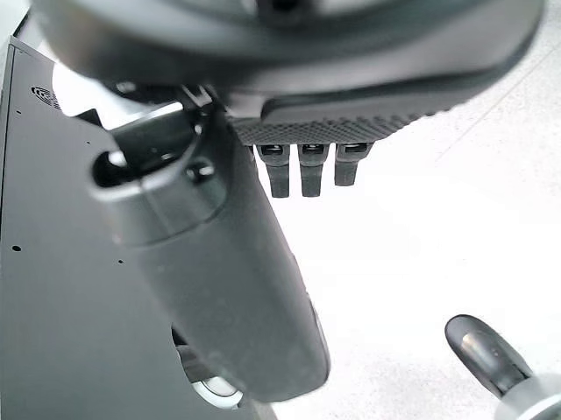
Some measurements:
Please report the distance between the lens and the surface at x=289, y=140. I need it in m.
0.09 m.
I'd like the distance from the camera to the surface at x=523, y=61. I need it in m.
0.44 m.
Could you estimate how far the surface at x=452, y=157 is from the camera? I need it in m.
0.46 m.
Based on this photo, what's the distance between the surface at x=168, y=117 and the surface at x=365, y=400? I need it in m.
0.54 m.
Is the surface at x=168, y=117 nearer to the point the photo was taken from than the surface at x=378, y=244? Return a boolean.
True
